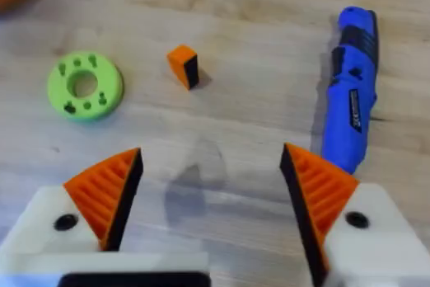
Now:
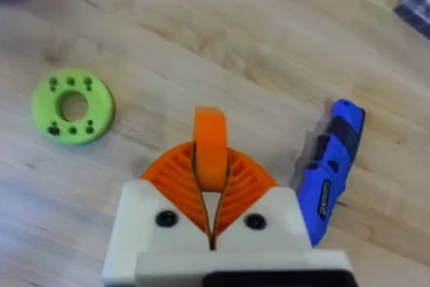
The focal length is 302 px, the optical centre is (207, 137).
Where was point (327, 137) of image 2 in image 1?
[341, 49]
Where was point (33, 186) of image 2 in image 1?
[65, 169]
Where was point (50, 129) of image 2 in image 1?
[66, 108]
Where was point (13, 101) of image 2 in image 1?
[32, 97]
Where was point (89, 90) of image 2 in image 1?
[95, 66]
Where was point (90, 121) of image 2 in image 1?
[101, 93]
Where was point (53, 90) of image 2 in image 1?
[63, 74]
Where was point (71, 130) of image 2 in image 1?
[85, 105]
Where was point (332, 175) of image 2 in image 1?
[357, 83]
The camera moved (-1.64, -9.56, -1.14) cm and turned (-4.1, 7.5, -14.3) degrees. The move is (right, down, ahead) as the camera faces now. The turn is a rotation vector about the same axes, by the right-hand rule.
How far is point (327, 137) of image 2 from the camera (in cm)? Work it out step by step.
Match in image 1: (341, 49)
Lens distortion: small
Without the rotation = (341, 49) rotated by (4.1, -7.5, 14.3) degrees = (318, 61)
Parallax in y = 61 - 137 = -76 px
Pixels from centre = 61 - 137 = -76 px
Depth = (focal length * move down - pixels from centre * move ahead) / parallax = (302 * (-9.56) - (-76) * (-1.14)) / (-76) = (-2887.12 - 86.64) / (-76) = -2973.76 / (-76) = 39.1 cm
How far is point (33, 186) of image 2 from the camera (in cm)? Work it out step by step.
Match in image 1: (65, 169)
Lens distortion: small
Without the rotation = (65, 169) rotated by (4.1, -7.5, 14.3) degrees = (13, 105)
Parallax in y = 105 - 186 = -81 px
Pixels from centre = 105 - 137 = -32 px
Depth = (focal length * move down - pixels from centre * move ahead) / parallax = (302 * (-9.56) - (-32) * (-1.14)) / (-81) = (-2887.12 - 36.48) / (-81) = -2923.6 / (-81) = 36.1 cm
